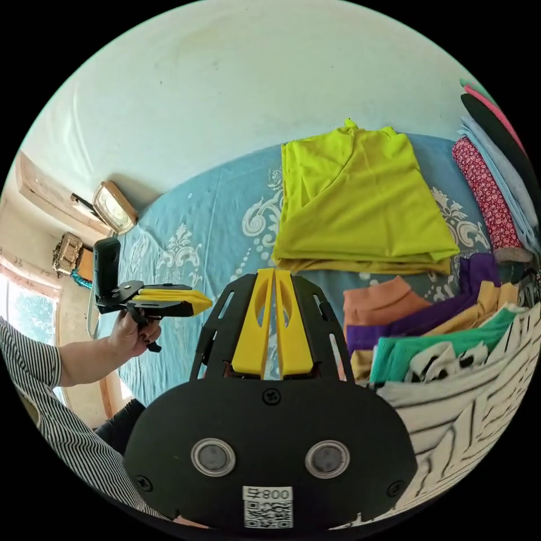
Estimate the real-world distance between the point at x=354, y=292 and the point at x=371, y=233. Measure in meters.

Estimated: 0.138 m.

depth of the point at x=371, y=233
Measure in meters.

The point at x=371, y=233 sits about 0.279 m away.

From where this photo was taken, how far away is the point at x=282, y=137 in meters?

It's 0.487 m away.

I wonder if the point at x=354, y=292 is further away from the camera than the point at x=359, y=256. True or false?

False.

How far from the camera would you say the point at x=396, y=181 is in meters?

The depth is 0.279 m.

